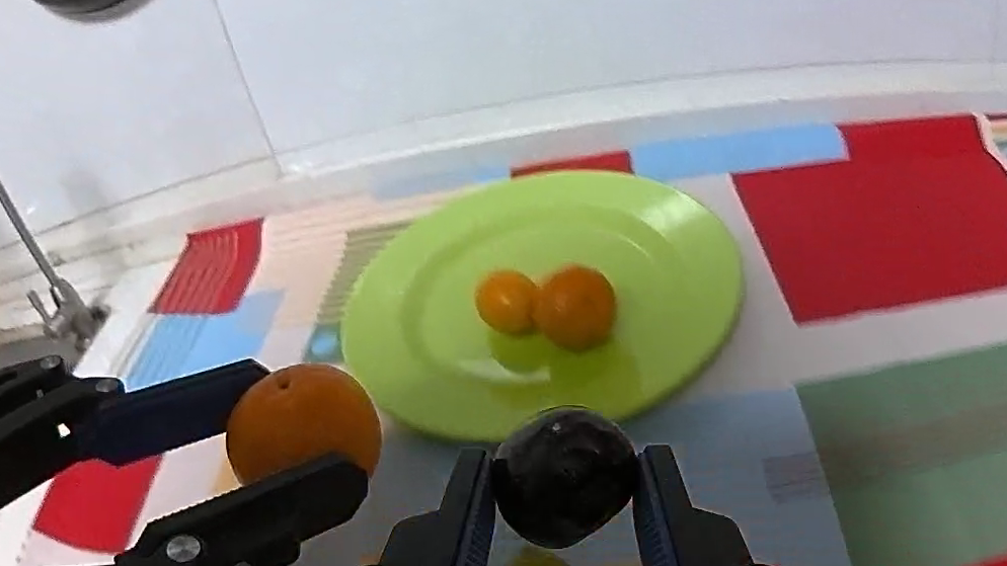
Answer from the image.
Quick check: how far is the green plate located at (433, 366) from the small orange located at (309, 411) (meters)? Roughly 0.180 meters.
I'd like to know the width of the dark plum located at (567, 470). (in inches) Probably around 1.1 inches.
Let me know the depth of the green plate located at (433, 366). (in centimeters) I'd estimate 31.4 centimeters.
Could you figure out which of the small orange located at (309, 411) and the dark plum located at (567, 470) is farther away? The small orange is the farther one.
